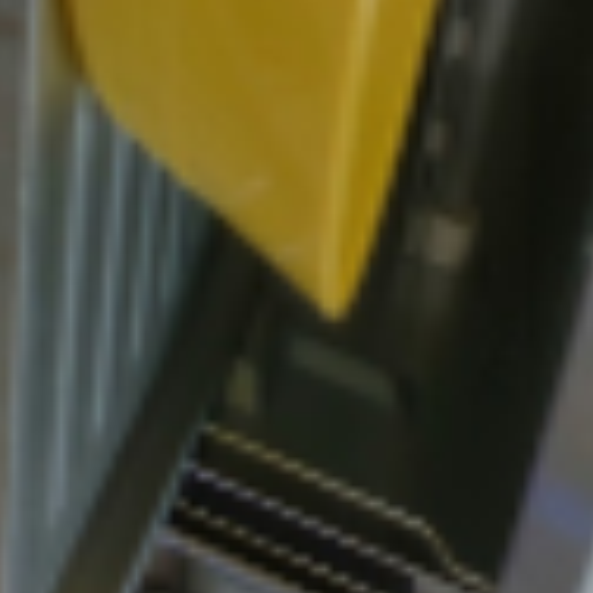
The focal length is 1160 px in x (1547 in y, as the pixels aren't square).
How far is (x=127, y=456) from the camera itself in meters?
0.26

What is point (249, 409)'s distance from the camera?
31.4 cm

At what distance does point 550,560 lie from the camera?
11.37 inches

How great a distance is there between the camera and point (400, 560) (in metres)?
0.30

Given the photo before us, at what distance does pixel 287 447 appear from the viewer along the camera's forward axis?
313 mm

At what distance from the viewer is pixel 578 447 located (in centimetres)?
27.7

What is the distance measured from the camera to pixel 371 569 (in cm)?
30.5
